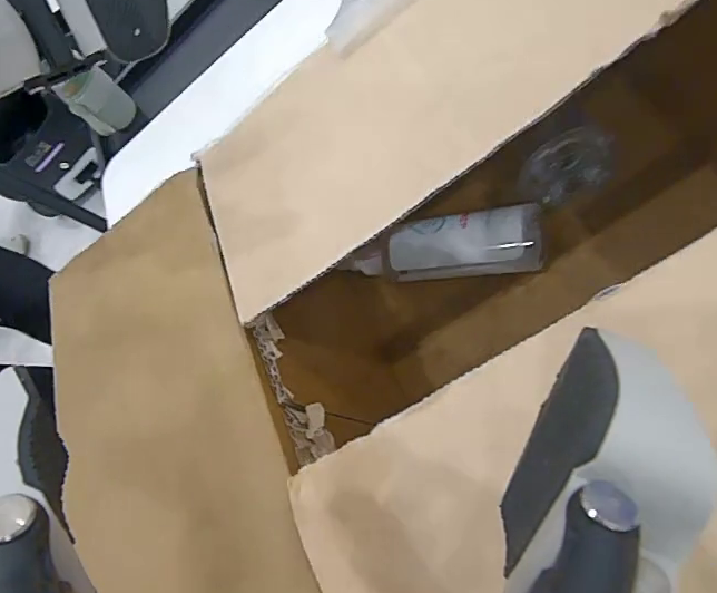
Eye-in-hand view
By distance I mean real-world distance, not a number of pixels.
- What's the distance between the point at x=660, y=511 and the point at x=127, y=444?
- 22.7 centimetres
- Report the depth value at the point at x=580, y=391.
- 9.2 centimetres
- What's the range from the camera to the point at x=617, y=184?
- 32.8 centimetres
- Is the point at x=144, y=339 more in the foreground than the point at x=321, y=575? (yes/no)
- no
